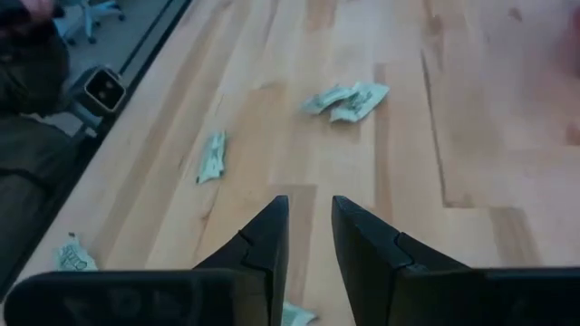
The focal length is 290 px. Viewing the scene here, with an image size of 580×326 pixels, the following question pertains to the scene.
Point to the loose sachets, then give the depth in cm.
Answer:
(345, 100), 26.6 cm

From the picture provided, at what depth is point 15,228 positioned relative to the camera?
516 mm

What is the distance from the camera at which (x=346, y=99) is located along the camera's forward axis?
10.47 inches

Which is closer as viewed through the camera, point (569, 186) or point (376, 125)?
point (569, 186)

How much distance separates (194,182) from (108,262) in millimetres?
96

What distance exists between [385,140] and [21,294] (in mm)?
229

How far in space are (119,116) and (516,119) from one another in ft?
1.379

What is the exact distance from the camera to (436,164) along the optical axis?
20.8 centimetres

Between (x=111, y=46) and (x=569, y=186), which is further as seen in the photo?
(x=111, y=46)

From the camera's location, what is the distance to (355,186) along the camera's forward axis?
21.9 centimetres

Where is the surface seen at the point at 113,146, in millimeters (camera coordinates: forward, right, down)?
(346, -204, -18)

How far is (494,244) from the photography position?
0.553 ft

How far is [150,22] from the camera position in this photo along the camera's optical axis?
2.890m

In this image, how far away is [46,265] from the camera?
0.267 m

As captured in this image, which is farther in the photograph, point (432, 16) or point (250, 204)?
point (432, 16)

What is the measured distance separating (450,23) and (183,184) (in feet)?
0.991

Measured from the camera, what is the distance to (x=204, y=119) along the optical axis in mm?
322

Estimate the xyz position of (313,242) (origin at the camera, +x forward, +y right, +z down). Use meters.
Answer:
(0.204, 0.018, 0.056)
